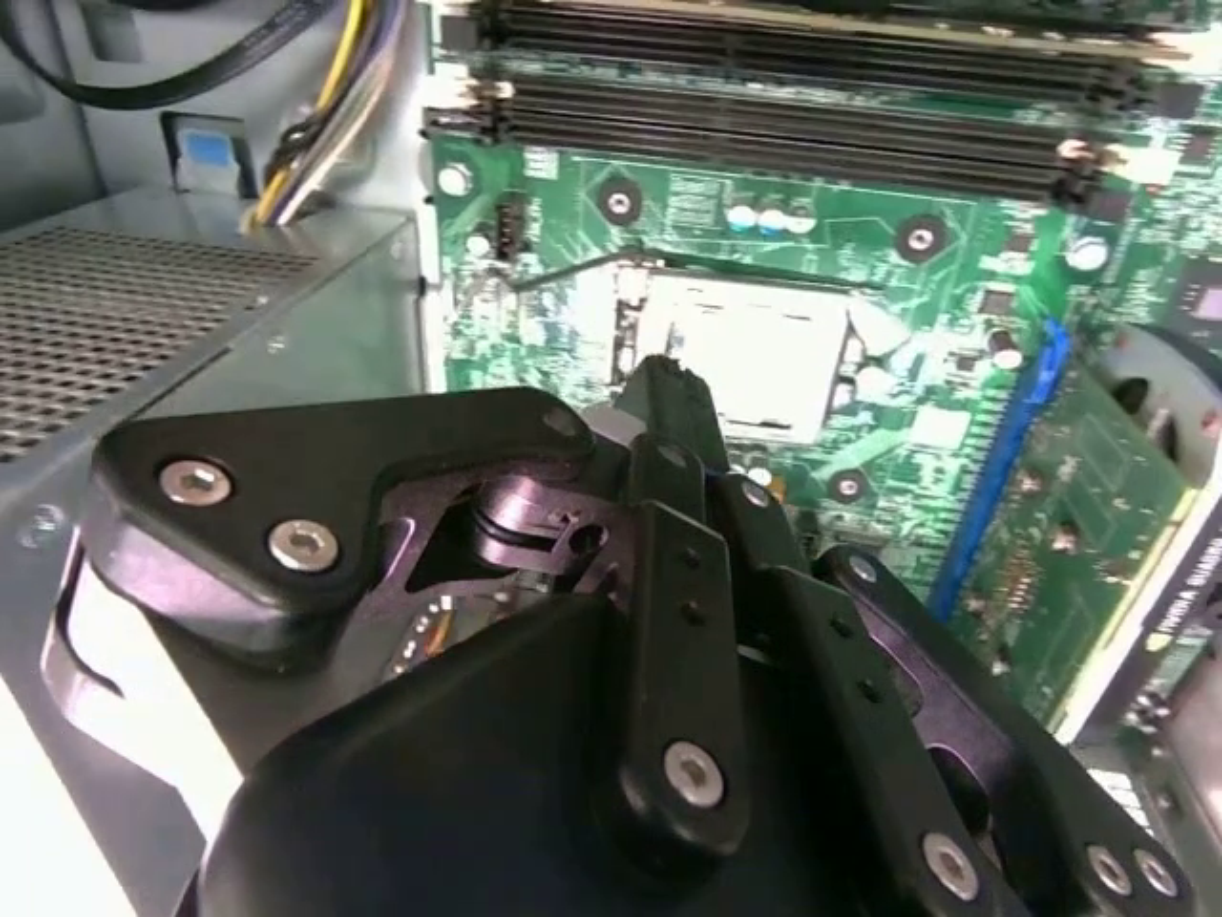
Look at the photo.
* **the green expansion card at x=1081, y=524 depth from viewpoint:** 16.3 cm.
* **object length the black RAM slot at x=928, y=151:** 13.0 cm.
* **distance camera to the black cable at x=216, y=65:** 16.9 cm.
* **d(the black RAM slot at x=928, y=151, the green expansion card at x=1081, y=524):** 9.0 cm.
